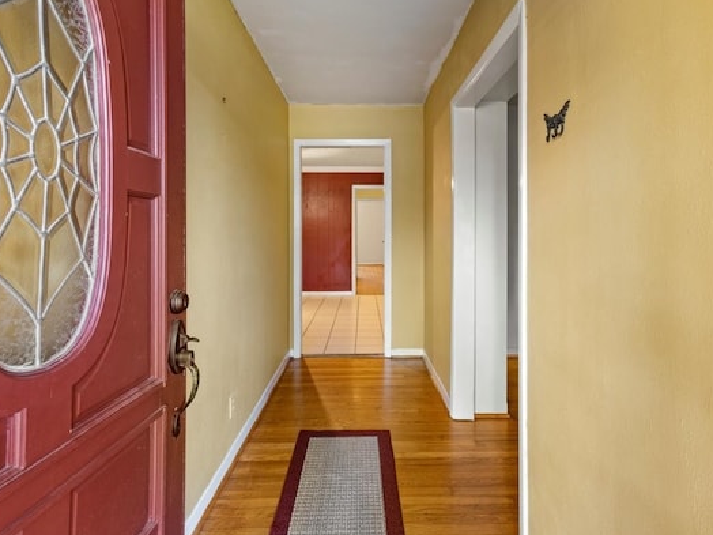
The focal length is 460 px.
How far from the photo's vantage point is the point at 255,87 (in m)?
2.85

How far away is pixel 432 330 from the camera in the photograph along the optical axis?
12.4 feet

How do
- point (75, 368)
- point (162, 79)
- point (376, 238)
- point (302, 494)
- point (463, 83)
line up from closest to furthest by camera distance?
point (75, 368)
point (162, 79)
point (302, 494)
point (463, 83)
point (376, 238)

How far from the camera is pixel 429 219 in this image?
154 inches

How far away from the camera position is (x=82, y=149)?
74 centimetres

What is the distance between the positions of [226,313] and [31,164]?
1.58 m

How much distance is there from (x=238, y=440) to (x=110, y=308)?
1868mm

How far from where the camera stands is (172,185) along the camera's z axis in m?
0.99

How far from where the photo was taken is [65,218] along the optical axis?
717 millimetres

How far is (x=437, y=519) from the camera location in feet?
6.14

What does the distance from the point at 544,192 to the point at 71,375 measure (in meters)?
1.28

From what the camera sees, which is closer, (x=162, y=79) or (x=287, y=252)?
(x=162, y=79)

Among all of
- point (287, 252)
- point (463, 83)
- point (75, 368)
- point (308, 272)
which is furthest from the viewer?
point (308, 272)

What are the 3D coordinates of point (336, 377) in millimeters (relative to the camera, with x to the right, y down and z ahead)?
(-153, 877, 3674)

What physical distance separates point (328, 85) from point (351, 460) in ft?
8.92

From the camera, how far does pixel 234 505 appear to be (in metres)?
1.97

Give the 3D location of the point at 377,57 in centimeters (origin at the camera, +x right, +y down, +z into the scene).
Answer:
(14, -139, 302)

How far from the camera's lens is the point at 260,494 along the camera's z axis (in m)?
2.05

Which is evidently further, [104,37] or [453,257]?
[453,257]

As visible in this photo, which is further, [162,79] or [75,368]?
[162,79]

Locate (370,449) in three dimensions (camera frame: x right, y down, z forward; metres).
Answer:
(0.08, 0.97, 2.45)

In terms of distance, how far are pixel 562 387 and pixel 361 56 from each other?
2.49m

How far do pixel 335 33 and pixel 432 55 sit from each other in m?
0.70
